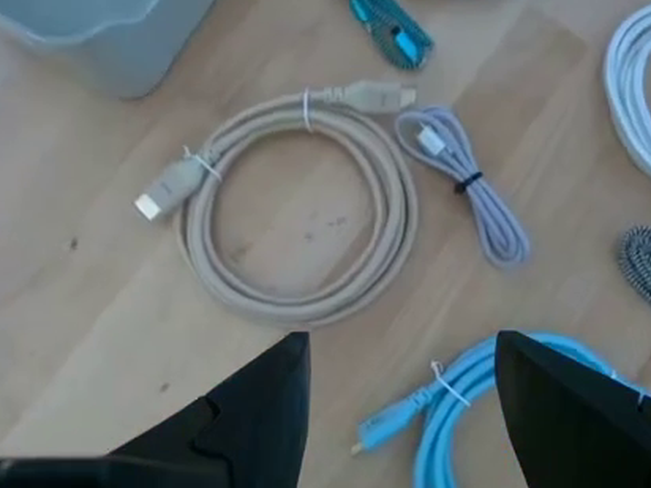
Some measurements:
* **L/R of the grey bin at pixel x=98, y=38 w.r.t. gripper:** left
* **forward gap from the gripper tips along the tool axis to the grey bin:** 17 cm
